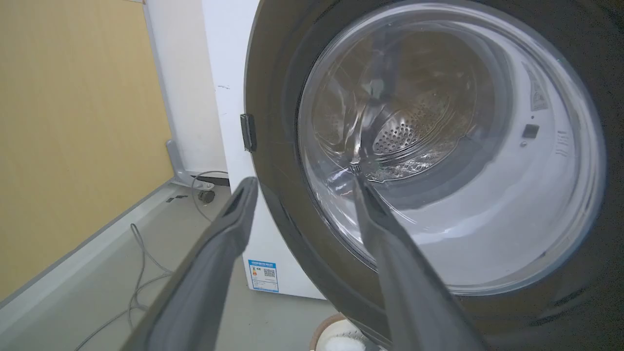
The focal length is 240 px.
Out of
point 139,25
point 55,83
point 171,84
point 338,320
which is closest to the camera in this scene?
point 338,320

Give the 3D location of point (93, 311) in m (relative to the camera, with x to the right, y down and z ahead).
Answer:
(-0.569, 0.377, 0.599)

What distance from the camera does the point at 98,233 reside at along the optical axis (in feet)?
2.499

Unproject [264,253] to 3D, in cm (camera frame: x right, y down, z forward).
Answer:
(-10.0, 19.3, 54.3)

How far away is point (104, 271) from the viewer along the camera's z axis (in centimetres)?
71.7

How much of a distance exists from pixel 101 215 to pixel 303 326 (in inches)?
29.24

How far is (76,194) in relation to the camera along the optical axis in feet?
2.265

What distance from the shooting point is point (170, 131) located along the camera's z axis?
40.26 inches

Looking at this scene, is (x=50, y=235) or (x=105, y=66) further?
(x=105, y=66)

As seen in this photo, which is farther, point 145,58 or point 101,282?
point 145,58

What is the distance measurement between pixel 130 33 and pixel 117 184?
52.5 cm

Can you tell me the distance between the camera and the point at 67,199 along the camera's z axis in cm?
66.6

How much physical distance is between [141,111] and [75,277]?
58.3 centimetres

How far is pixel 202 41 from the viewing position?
855 mm

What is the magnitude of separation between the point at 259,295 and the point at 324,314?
181 mm

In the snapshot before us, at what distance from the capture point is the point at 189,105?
98.3 cm

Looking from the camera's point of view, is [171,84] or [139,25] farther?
[171,84]

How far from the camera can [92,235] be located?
74.5 cm

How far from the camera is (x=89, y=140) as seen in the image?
712 millimetres

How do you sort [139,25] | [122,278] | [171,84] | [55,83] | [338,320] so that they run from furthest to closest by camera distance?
[171,84], [139,25], [122,278], [55,83], [338,320]

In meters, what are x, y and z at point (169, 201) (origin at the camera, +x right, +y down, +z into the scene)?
(-0.619, 0.143, 1.051)

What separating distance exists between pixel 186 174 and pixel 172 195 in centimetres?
11.7

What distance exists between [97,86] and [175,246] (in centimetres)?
56.9
